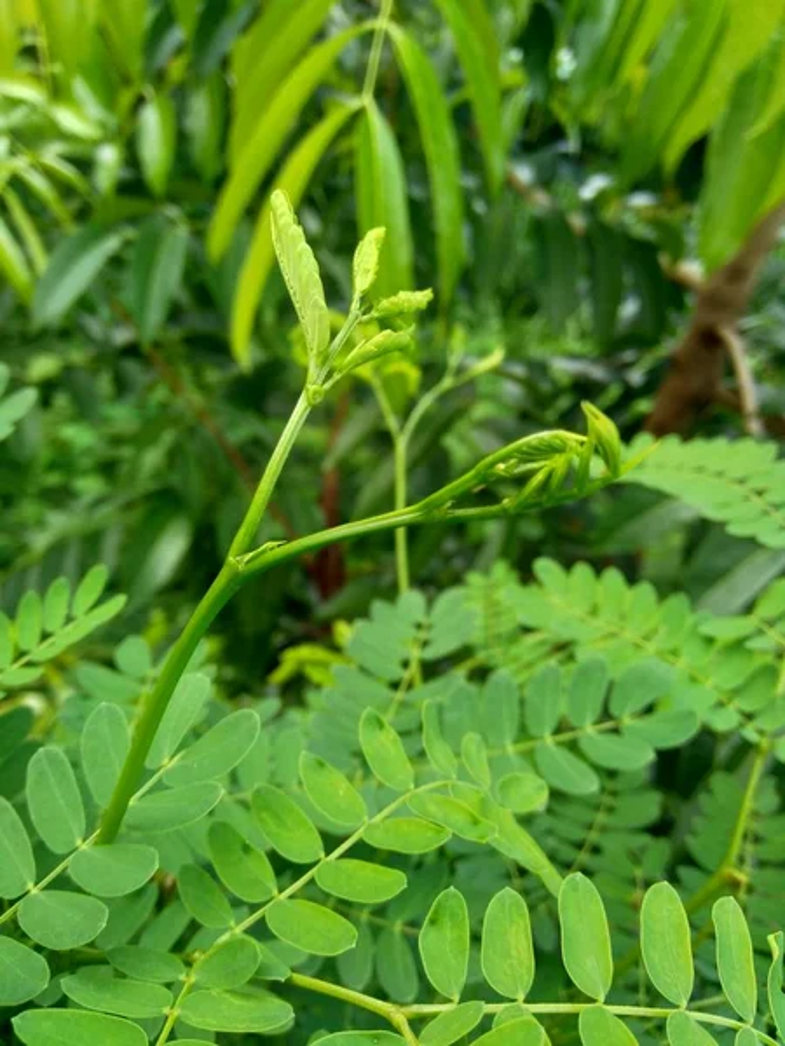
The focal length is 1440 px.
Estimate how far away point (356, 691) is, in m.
0.365
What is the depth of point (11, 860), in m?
0.256
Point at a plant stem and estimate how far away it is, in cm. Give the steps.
Location: (269, 480)
Edge pixels: (234, 558), (306, 396)
Size in the image = sqrt((306 - 234)^2 + (558 - 396)^2) = 177 px
Real size: about 2.8 cm
Depth = focal length * real size / size in the image = 1440 * 2.8 / 177 = 22.8 cm
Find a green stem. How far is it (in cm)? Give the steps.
Location: (196, 630)
Edge pixels: (98, 839), (304, 393)
Size in the image = sqrt((304 - 98)^2 + (839 - 393)^2) = 491 px
Real size: about 8.1 cm
Depth = focal length * real size / size in the image = 1440 * 8.1 / 491 = 23.8 cm
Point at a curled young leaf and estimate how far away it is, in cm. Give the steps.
Location: (300, 276)
Edge pixels: (276, 190), (321, 359)
Size in the image = sqrt((321 - 276)^2 + (359 - 190)^2) = 175 px
Real size: about 2.9 cm
Depth = focal length * real size / size in the image = 1440 * 2.9 / 175 = 23.9 cm
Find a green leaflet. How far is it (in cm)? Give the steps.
Location: (262, 227)
Edge pixels: (234, 356), (335, 108)
Size in the image = sqrt((335 - 234)^2 + (356 - 108)^2) = 268 px
Real size: about 9.7 cm
Depth = focal length * real size / size in the image = 1440 * 9.7 / 268 = 52.1 cm
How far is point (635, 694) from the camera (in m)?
0.336
